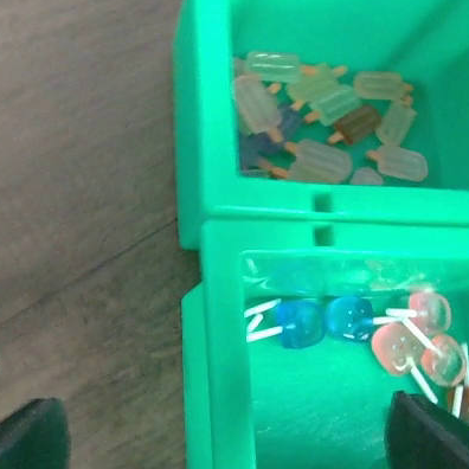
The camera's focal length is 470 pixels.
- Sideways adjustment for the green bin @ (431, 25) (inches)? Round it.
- Around 4in right.
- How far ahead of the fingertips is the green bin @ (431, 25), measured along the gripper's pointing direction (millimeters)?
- Something like 172mm.
